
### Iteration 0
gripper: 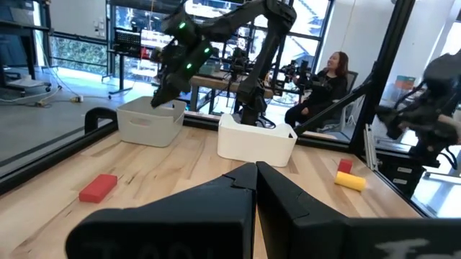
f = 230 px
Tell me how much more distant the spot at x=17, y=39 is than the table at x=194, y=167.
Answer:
About 3.17m.

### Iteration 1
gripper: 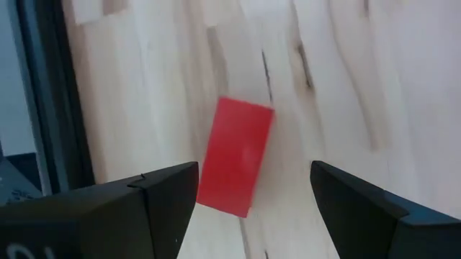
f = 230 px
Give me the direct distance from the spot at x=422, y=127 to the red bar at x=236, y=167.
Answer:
Straight line: 0.10m.

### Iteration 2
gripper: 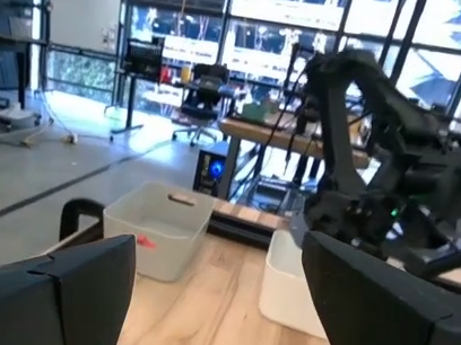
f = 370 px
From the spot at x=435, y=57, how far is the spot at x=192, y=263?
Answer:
Close to 4.45m.
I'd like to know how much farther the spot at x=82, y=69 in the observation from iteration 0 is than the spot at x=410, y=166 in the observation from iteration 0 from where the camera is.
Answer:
3.86m, approximately.
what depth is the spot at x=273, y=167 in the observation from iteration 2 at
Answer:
3.46m or so.
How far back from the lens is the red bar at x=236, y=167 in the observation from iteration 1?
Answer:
The depth is 0.12m.
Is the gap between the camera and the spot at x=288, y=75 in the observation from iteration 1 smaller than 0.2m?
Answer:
Yes.
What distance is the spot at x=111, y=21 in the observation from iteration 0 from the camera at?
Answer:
Close to 4.32m.
